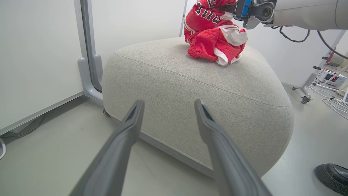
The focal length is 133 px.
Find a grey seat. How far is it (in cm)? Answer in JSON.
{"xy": [190, 89], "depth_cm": 31.6}
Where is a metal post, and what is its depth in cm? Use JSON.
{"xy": [87, 54], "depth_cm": 61.6}
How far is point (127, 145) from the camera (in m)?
0.075
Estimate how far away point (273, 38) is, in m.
1.162
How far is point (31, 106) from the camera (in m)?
0.462
